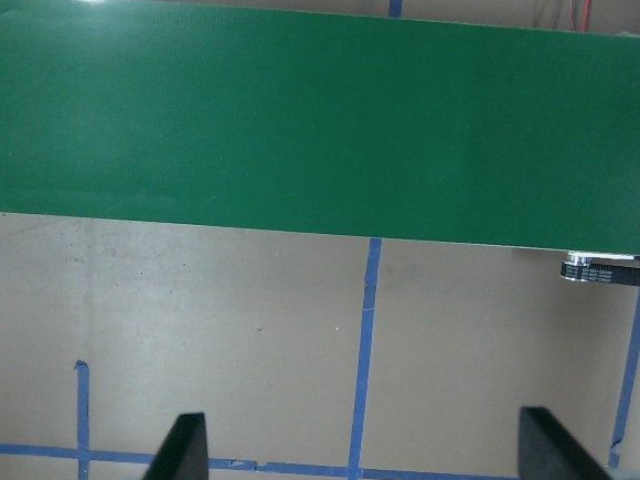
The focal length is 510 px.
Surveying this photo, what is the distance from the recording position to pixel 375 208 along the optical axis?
0.353 metres

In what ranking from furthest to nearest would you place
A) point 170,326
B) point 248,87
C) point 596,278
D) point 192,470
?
point 170,326 > point 596,278 > point 248,87 > point 192,470

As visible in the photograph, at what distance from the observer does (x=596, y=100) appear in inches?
13.45

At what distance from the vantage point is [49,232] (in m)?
0.426

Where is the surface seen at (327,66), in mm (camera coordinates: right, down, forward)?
(5, -115, 339)

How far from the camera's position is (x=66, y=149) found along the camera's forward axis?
0.348 metres

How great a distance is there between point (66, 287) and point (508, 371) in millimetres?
388

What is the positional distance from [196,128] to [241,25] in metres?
0.073

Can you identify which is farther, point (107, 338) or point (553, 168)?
point (107, 338)

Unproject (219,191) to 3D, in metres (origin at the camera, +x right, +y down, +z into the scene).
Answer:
(-0.069, -0.033, 0.352)

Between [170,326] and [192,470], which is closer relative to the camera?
[192,470]

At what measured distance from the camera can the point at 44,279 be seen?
433 millimetres

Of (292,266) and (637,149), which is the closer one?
(637,149)

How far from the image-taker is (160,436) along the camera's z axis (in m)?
0.457

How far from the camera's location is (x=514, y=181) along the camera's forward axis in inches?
13.79

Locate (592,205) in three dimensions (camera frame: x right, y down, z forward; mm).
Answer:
(188, -24, 353)

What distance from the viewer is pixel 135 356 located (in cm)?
44.5

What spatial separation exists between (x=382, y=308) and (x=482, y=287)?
0.287 ft

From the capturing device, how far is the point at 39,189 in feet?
1.153

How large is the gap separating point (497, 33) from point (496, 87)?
0.034 metres

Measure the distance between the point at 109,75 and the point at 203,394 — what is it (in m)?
0.272

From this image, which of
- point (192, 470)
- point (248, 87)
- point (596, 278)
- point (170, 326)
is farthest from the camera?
point (170, 326)

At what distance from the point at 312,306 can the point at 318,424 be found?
0.358ft
